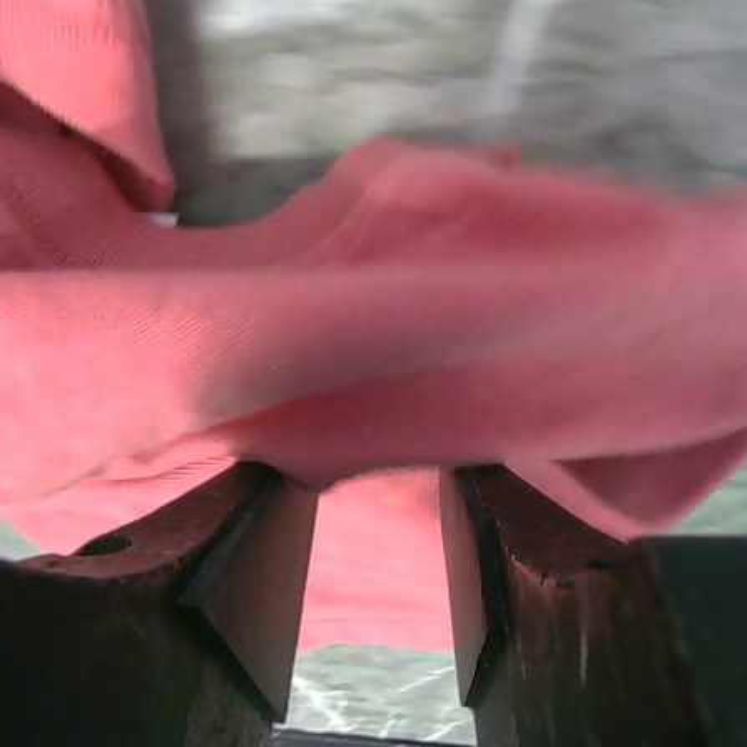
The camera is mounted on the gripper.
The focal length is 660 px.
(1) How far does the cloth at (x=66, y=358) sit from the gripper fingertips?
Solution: About 66 millimeters.
